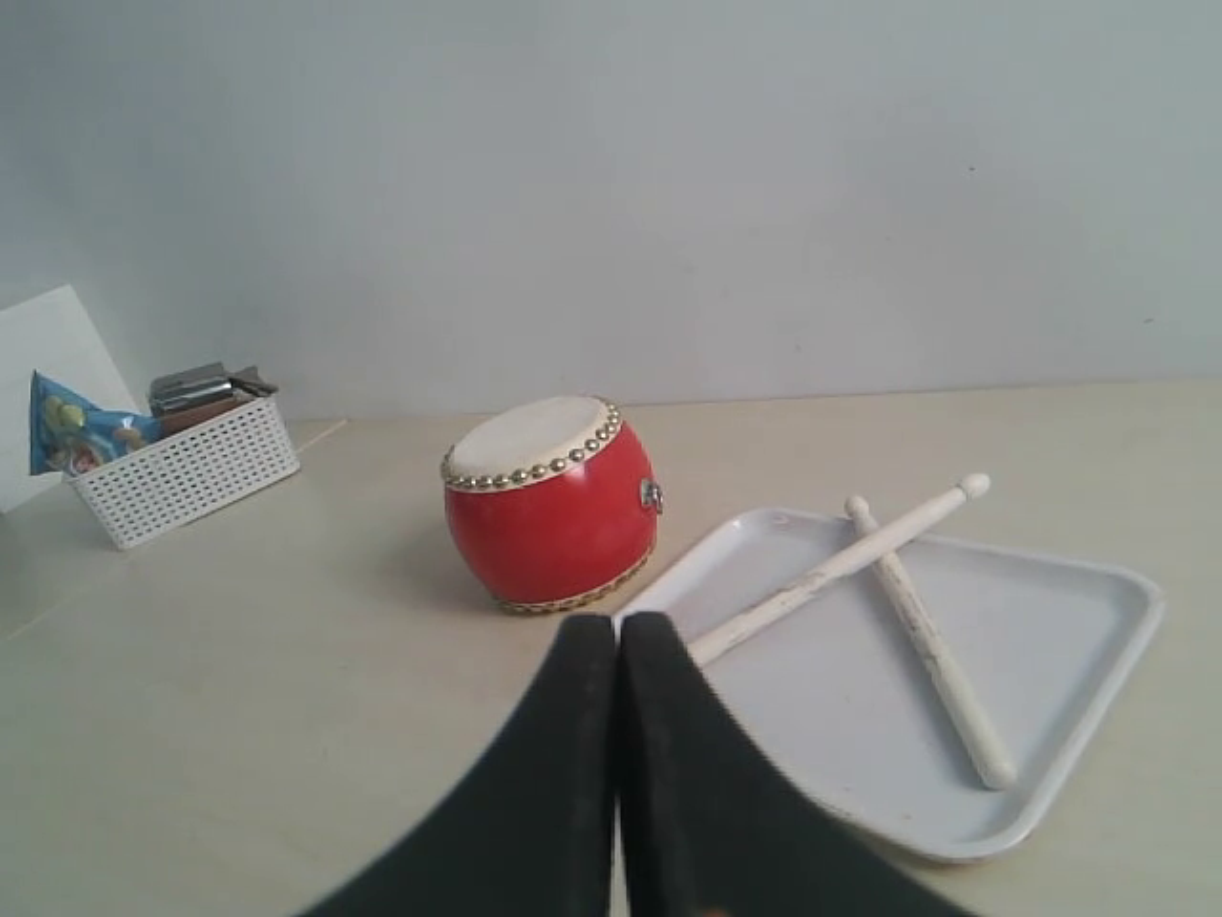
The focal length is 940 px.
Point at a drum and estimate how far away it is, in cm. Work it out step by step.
Position in the image: (554, 495)
Endpoints: (457, 547), (648, 462)
Size in the image = √((648 − 457)² + (547 − 462)²) = 209 px
Real size ≈ 13.8 cm
Depth = focal length × real size ÷ size in the image = 940 × 13.8 ÷ 209 = 62.1 cm
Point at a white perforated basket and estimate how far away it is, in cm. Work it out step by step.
Position in the image: (180, 478)
Endpoints: (170, 438), (203, 515)
Size in the image = √((203 − 170)² + (515 − 438)²) = 84 px
Real size ≈ 9.2 cm
Depth = focal length × real size ÷ size in the image = 940 × 9.2 ÷ 84 = 103.0 cm
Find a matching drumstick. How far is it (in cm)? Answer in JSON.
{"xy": [951, 686], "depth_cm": 42.9}
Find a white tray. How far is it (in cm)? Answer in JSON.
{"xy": [829, 688], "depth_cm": 46.8}
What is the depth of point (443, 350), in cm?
102.5
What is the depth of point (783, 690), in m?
0.476
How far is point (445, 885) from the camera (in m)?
0.063
